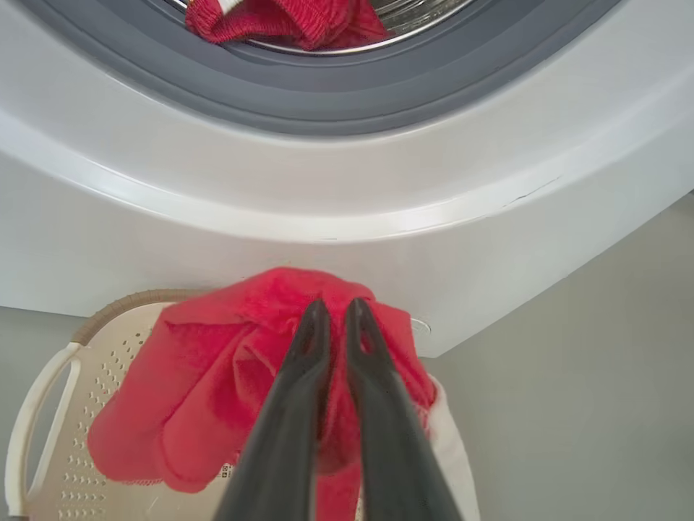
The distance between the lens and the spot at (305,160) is 0.226m.
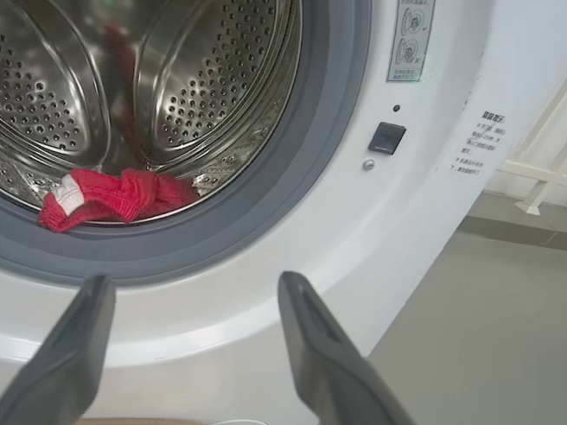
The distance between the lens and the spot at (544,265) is 1.452m.
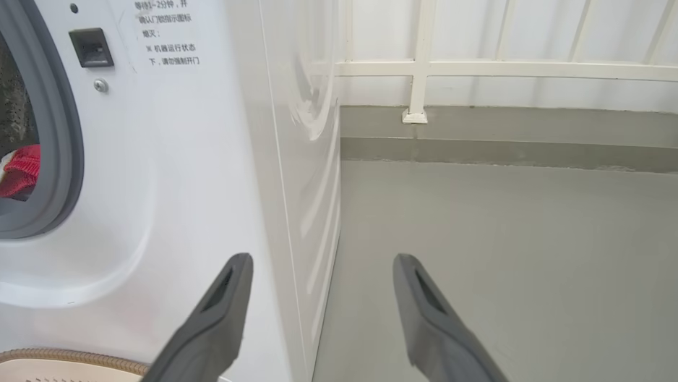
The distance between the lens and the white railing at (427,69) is 0.953m.
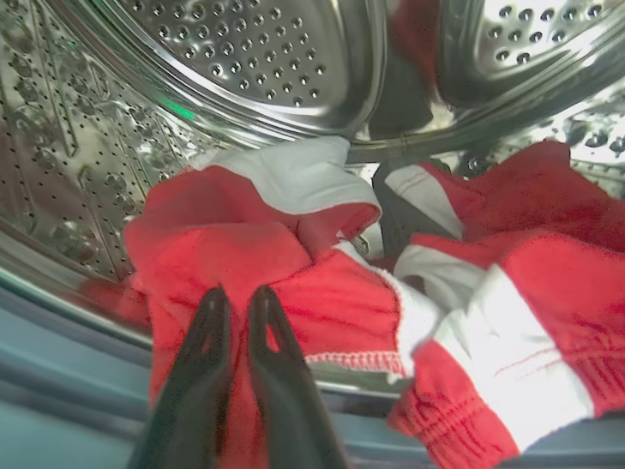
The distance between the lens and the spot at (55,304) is 0.145m.
